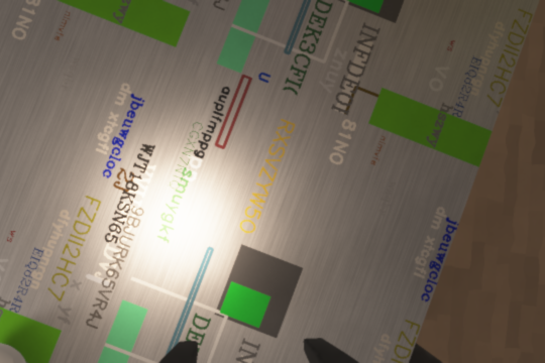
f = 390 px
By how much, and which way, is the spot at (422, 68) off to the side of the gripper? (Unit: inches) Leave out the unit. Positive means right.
3.1

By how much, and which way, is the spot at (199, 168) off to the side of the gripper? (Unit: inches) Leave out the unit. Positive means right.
-0.8

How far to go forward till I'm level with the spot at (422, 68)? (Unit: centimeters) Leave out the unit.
2.8

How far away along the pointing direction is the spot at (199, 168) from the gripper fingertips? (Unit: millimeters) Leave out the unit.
26

